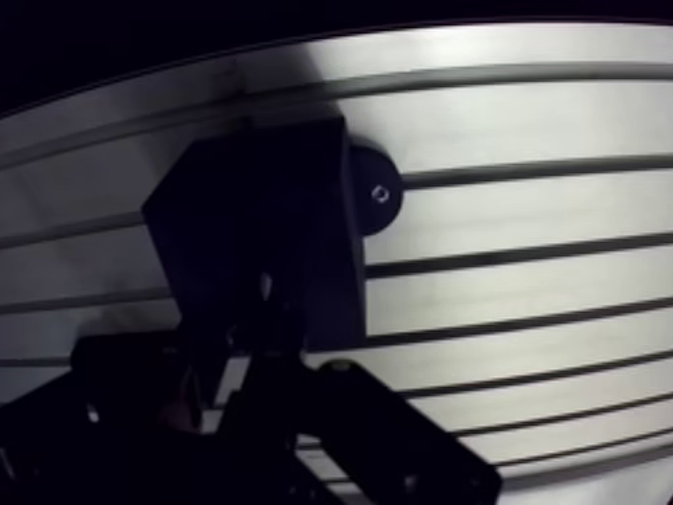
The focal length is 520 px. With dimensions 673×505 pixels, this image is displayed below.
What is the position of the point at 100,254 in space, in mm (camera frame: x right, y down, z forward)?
(-136, 1, 275)

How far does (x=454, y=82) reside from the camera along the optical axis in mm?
223

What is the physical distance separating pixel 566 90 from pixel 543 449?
278 mm

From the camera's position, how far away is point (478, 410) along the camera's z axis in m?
0.335

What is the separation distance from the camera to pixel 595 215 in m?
0.252

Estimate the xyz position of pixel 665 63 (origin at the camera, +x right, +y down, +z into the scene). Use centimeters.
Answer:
(16.4, -9.5, 20.6)

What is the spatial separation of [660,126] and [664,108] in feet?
0.034

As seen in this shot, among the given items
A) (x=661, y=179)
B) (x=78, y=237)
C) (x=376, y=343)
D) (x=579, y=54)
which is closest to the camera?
(x=579, y=54)

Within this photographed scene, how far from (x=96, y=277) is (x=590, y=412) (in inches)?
14.06

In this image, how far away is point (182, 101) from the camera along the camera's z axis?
0.227m

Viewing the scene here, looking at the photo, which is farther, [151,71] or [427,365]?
[427,365]

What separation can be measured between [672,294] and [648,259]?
0.040m

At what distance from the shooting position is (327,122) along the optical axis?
22.6 cm

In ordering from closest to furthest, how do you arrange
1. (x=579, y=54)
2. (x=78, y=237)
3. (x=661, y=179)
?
(x=579, y=54) < (x=661, y=179) < (x=78, y=237)

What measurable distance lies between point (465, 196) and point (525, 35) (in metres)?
0.086

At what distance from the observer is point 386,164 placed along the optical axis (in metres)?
0.233

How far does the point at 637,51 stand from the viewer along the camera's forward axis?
0.667 ft

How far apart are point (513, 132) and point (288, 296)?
0.131 metres

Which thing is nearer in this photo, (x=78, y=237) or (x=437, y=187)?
(x=437, y=187)

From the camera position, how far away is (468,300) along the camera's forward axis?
28.4cm

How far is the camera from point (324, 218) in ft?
0.599

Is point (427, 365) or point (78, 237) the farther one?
point (427, 365)

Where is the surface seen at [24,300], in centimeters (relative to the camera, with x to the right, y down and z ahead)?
(-20.6, 3.0, 29.4)
